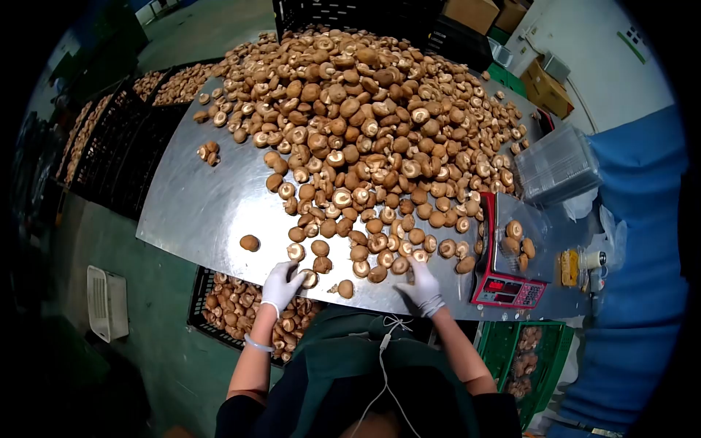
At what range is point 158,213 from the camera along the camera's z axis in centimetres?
54.0

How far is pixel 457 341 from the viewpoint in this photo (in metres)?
0.377

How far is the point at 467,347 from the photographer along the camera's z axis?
36.4 cm

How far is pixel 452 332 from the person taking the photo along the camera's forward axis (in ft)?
1.300

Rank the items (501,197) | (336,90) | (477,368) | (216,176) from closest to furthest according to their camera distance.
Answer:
(477,368), (336,90), (501,197), (216,176)

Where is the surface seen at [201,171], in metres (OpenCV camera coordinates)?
(-0.471, -0.166, 0.580)

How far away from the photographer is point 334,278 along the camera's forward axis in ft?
1.770

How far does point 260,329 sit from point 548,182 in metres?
0.862

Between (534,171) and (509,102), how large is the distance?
1.691 ft

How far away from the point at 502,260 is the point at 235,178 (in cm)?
76.6

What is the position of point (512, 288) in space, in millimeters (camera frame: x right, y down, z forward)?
(462, 183, 507)

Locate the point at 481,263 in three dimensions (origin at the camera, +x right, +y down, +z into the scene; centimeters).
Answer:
(35.9, 10.8, 54.4)

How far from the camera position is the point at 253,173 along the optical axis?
594mm

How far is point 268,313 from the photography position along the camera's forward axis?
398 mm

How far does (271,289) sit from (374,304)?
0.253m

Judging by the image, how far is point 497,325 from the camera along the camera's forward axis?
2.334ft

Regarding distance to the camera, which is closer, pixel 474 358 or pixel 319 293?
pixel 474 358

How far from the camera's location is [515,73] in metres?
1.386

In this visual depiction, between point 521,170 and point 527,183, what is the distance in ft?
0.187

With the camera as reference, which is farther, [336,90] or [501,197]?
[501,197]

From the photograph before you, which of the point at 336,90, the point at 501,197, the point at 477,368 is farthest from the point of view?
the point at 501,197

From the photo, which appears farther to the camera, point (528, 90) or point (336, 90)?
point (528, 90)

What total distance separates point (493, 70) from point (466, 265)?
5.920ft
